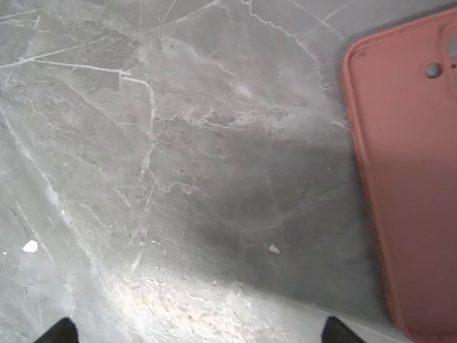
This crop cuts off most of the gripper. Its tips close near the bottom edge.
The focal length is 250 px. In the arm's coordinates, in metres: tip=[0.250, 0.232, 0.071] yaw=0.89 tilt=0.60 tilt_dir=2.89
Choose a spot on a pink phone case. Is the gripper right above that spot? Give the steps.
Pink phone case: pixel (446, 174)
Going straight down, the gripper lands at: (220, 283)
Gap right in the image ≈ 0.118 m
Gap up in the image ≈ 0.059 m
Image right, in the arm's axes = (cos(yaw), sin(yaw)) = (cos(0.89), sin(0.89)) = (0.629, 0.777)
Image up, in the arm's axes = (-sin(yaw), cos(yaw)) = (-0.777, 0.629)
Move = gap right × image right + gap up × image up = 0.118 × (0.629, 0.777) + 0.059 × (-0.777, 0.629) = (0.028, 0.129) m
New position = tip + move = (0.250, 0.232) + (0.028, 0.129) = (0.278, 0.361) m
Distance to move = √(0.028² + 0.129²) = 0.132 m
Lined up (within 0.02 m)? 0.132 ≥ 0.02, so no
